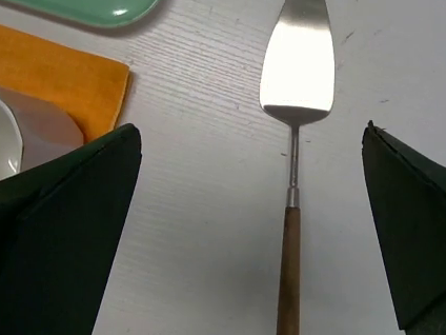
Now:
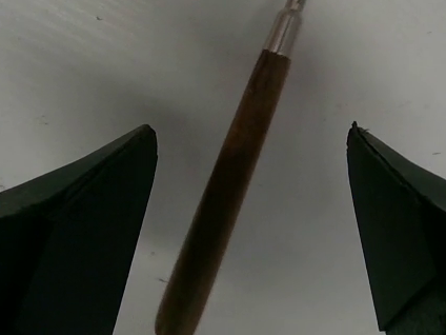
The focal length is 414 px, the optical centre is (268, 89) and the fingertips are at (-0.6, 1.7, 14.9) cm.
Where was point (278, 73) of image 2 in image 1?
[296, 218]
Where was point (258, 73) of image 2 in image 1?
[286, 218]
